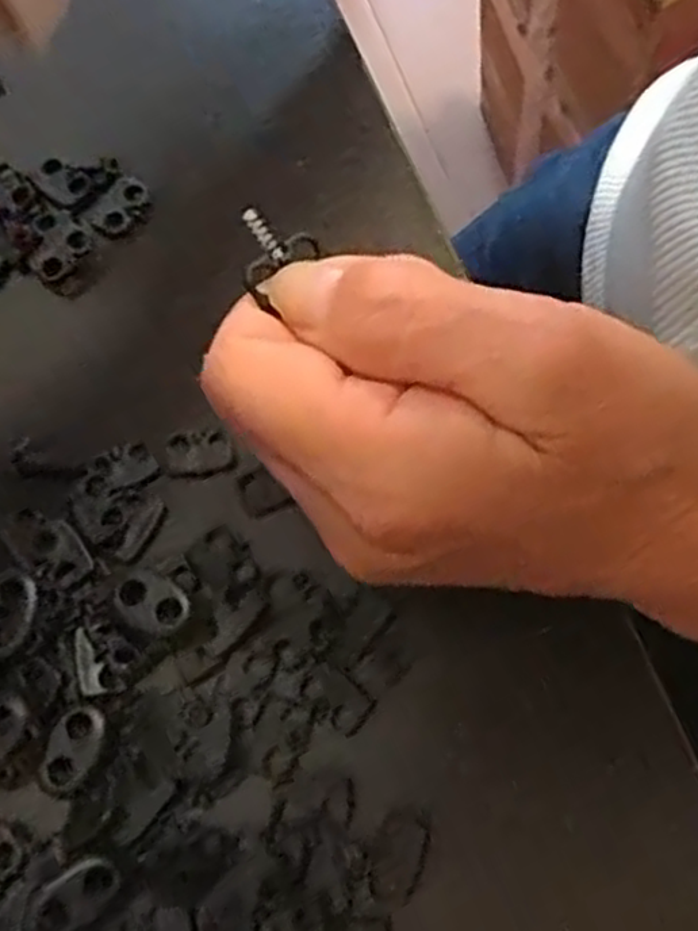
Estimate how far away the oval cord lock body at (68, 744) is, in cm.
20.9
